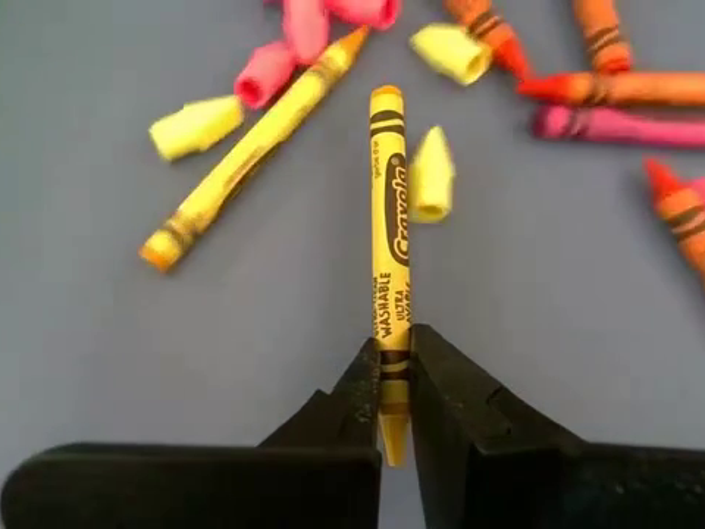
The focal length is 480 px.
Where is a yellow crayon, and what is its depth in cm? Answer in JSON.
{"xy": [169, 243], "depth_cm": 11.9}
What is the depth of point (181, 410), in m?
0.114
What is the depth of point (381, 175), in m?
0.110
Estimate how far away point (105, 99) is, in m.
0.142
